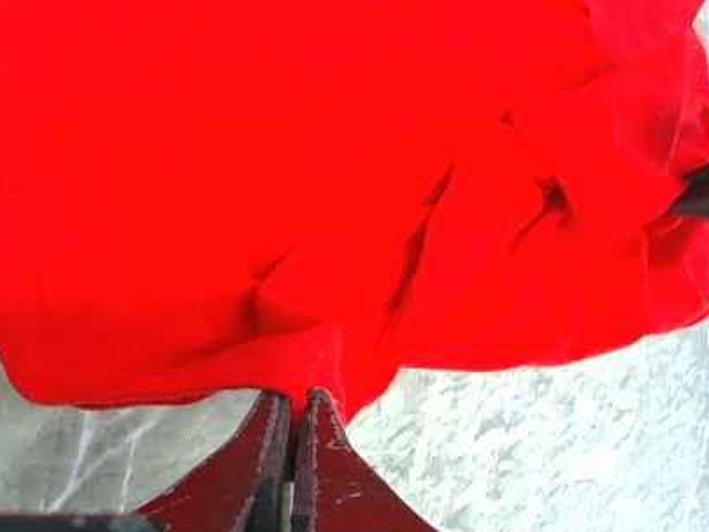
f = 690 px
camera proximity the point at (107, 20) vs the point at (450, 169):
The point at (107, 20)
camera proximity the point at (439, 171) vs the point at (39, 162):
The point at (39, 162)
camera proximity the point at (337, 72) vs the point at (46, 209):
The point at (46, 209)
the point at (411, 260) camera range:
0.333 m
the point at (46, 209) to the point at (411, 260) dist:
0.167 m
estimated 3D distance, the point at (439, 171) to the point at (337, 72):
0.074 m
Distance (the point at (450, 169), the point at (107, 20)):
0.180 m
